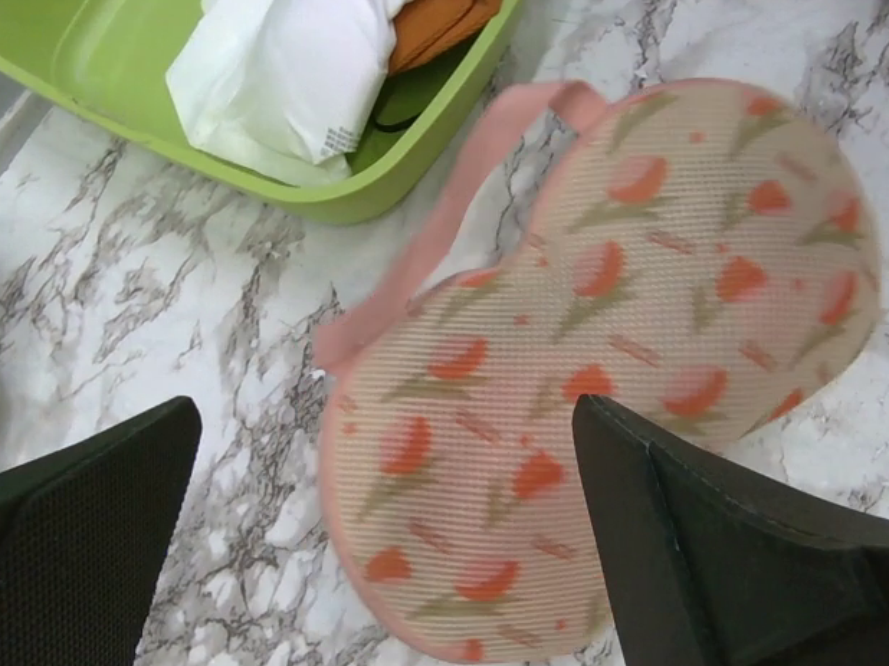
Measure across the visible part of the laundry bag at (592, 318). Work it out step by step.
Real size ≈ 29.3 cm
Opposite edges: (352, 581), (788, 105)
Size in pixels = √((788 - 352)² + (581 - 105)²) = 646 px
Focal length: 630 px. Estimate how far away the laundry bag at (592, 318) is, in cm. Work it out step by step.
Distance from the camera = focal length × real size / size in pixels = 630 × 29.3 / 646 = 28.6 cm
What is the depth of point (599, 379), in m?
0.266
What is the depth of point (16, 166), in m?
0.465
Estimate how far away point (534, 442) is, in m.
0.268
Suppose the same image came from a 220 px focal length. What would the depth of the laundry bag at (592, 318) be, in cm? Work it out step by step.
Distance from the camera = focal length × real size / size in pixels = 220 × 29.3 / 646 = 10.0 cm
